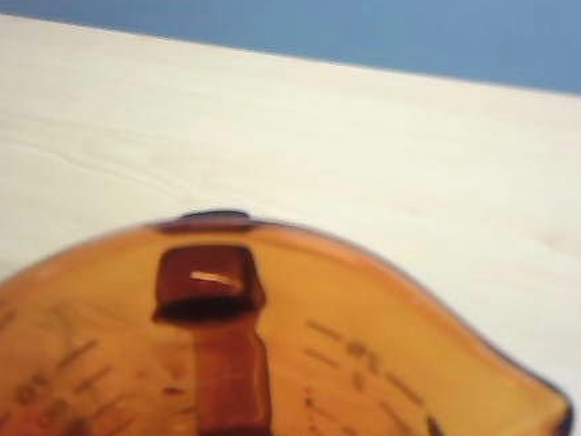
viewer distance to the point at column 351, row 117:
21.0 in.
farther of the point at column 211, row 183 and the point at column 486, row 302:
The point at column 211, row 183.
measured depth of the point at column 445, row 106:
21.2 in.
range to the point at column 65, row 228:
17.5 in.
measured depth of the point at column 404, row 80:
22.7 in.
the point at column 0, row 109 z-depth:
22.4 in.
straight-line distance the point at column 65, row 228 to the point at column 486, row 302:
11.5 in.
